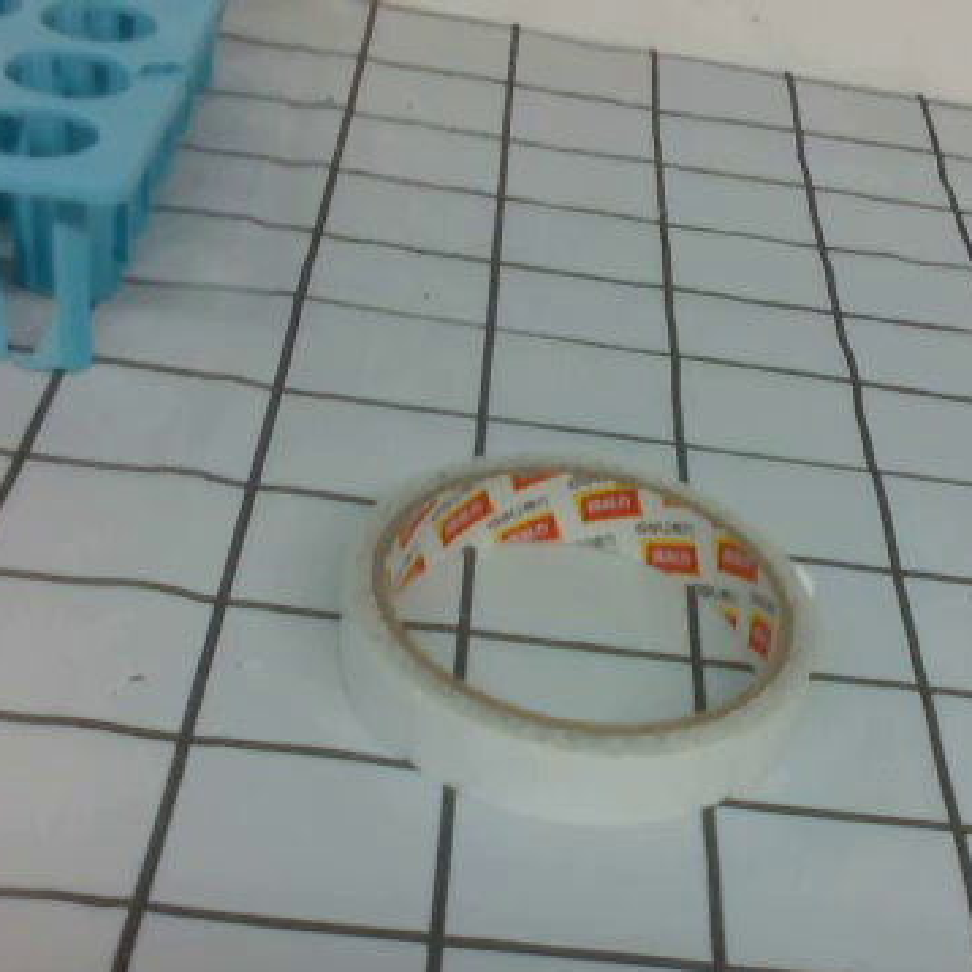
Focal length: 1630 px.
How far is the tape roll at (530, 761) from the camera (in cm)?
30.4
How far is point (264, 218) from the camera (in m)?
0.441
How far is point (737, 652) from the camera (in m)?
0.338
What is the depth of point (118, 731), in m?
0.290
